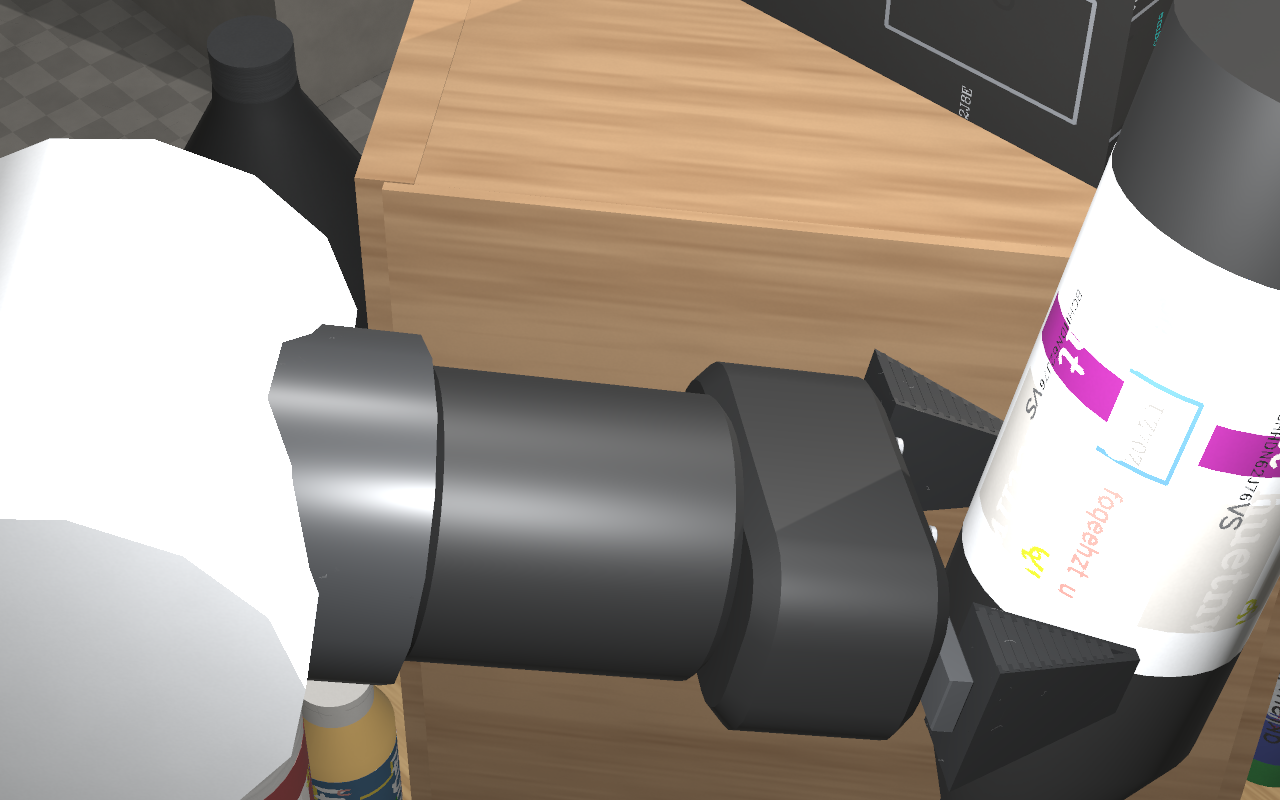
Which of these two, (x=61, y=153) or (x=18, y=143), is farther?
(x=18, y=143)

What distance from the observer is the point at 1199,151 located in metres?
0.533

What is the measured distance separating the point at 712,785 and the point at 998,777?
1.002 ft

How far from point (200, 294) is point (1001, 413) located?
30.9 cm

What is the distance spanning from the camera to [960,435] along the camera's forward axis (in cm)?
64.5

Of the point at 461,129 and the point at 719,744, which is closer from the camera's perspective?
the point at 461,129

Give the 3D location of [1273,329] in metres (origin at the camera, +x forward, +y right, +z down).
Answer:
(0.542, 0.137, -0.015)

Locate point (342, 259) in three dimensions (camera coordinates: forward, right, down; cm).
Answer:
(90.3, -10.8, -5.1)

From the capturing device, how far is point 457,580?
1.817 ft

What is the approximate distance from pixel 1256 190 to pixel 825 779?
43.3 centimetres

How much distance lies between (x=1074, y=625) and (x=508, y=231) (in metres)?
0.232

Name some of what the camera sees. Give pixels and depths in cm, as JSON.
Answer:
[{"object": "bottle", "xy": [351, 742], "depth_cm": 95.2}]

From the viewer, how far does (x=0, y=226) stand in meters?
0.551

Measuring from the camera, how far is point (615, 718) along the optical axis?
2.972 ft

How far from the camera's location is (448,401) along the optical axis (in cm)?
56.3

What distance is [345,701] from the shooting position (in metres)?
0.941

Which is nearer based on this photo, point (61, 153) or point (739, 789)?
point (61, 153)

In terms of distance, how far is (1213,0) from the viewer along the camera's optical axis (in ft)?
1.813
